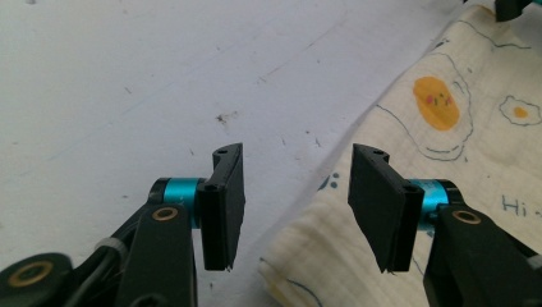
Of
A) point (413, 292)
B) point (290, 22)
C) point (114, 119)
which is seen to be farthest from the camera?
point (290, 22)

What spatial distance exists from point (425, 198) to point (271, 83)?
128mm

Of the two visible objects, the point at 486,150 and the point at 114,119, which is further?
the point at 486,150

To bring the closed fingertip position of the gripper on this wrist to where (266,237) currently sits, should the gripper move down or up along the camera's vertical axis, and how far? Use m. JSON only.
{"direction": "down", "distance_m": 0.033}

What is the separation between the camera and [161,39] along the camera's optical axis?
0.186m

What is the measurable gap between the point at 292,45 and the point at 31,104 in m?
0.163

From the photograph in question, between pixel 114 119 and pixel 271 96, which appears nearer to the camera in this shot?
pixel 114 119

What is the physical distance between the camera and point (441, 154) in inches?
6.57

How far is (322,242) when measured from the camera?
114 mm

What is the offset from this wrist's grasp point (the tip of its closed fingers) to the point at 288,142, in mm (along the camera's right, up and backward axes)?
(0, 14, -49)

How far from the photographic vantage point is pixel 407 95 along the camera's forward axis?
0.173 metres

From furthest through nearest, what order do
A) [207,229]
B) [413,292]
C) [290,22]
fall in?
[290,22], [413,292], [207,229]

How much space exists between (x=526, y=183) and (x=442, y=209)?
159 mm

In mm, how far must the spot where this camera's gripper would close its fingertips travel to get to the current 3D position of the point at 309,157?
48

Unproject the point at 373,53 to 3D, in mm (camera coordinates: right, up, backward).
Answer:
(79, 77, -212)

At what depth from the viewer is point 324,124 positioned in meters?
0.172

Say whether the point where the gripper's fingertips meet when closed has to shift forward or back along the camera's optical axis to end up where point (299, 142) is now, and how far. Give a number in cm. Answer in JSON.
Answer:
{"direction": "forward", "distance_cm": 5.0}

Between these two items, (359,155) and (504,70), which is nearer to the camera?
(359,155)

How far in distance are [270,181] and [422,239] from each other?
0.266 feet

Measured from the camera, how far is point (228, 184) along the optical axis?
0.251ft

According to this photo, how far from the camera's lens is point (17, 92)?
0.496 feet

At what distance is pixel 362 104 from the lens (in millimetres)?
185

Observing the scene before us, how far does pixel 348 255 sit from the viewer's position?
11.8 centimetres

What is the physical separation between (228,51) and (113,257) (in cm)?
15.8

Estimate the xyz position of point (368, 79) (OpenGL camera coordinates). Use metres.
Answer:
(0.069, 0.053, -0.197)

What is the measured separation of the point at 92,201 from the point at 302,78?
5.55 inches

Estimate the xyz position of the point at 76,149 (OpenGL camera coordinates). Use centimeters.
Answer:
(-10.0, 0.2, -14.1)
